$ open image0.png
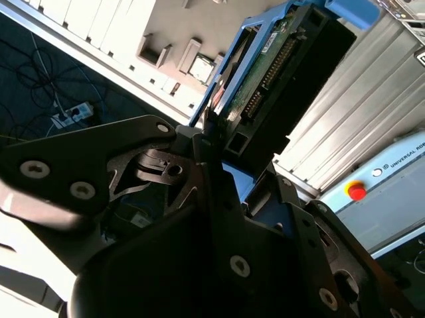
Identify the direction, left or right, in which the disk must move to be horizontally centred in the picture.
left
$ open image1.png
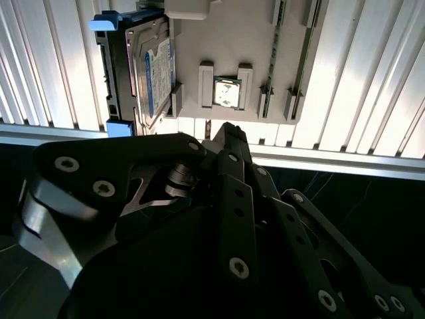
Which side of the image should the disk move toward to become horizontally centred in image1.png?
right
